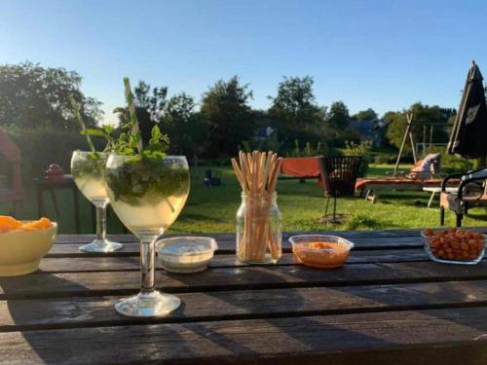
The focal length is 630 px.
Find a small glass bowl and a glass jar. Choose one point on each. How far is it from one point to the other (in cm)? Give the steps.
Small glass bowl: at (320, 253), depth ≈ 110.5 cm
Glass jar: at (259, 229), depth ≈ 112.3 cm
Difference across the image ≈ 11.4 cm
Depth difference = 112.3 − 110.5 = 1.8 cm
Distance = √(difference across the image² + depth difference²) = √(11.4² + 1.8²) = 11.5 cm
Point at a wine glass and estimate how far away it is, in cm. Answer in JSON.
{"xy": [148, 217], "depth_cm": 89.4}
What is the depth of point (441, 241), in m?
1.16
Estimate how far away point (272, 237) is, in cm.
113.3
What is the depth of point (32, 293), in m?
0.96
